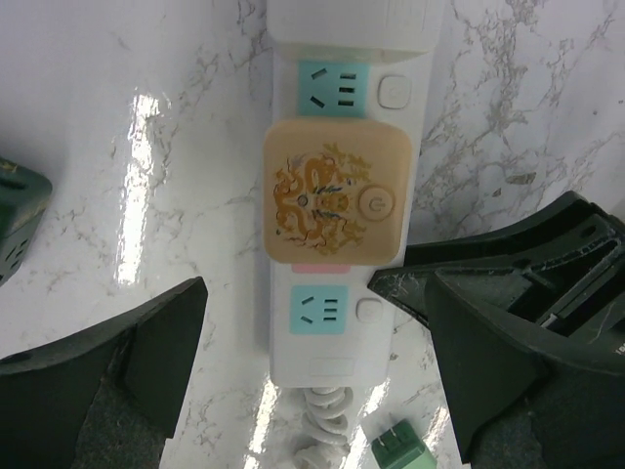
Question: After rotating the image 180 degrees, is the socket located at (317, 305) on the left or right of the dark green cube plug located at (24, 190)?
Answer: Left

Question: Seen by the camera, which item is not farther right, the dark green cube plug or the socket?
Answer: The dark green cube plug

